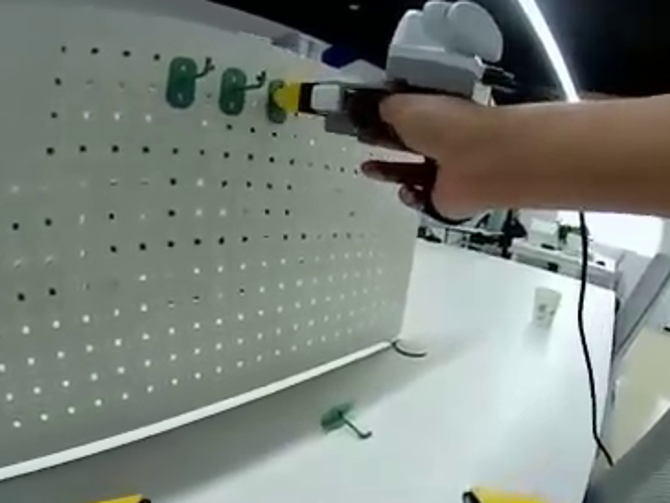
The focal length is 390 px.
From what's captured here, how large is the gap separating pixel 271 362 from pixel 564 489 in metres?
0.350

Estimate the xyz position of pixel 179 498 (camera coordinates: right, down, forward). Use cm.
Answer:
(-12.0, 18.8, 23.9)

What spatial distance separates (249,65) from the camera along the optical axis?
0.326 meters

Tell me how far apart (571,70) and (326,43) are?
8.884ft

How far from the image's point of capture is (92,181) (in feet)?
0.800

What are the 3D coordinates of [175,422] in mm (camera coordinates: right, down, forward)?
(-156, 164, 330)

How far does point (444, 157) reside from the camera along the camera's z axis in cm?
23.5

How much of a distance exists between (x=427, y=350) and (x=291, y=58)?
473 mm

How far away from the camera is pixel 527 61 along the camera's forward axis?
3.748 metres

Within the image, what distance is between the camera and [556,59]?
299.9cm

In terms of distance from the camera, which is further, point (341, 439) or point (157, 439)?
point (341, 439)

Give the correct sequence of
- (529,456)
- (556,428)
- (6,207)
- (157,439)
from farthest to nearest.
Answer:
(556,428) → (529,456) → (157,439) → (6,207)

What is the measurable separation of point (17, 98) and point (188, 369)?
28.1 centimetres

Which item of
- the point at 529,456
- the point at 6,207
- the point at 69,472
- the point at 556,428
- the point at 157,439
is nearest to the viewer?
the point at 6,207

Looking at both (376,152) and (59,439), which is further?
(376,152)

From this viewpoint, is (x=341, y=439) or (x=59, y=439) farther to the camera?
(x=341, y=439)

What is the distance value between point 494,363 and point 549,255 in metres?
3.159

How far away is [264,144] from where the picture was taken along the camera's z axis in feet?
1.172

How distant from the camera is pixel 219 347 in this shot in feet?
1.187

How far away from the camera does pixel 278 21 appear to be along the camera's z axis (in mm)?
3229

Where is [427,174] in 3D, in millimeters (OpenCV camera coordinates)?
(70, -60, 286)

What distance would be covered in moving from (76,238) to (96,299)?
0.169 feet

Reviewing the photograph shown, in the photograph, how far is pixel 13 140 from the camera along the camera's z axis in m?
0.191
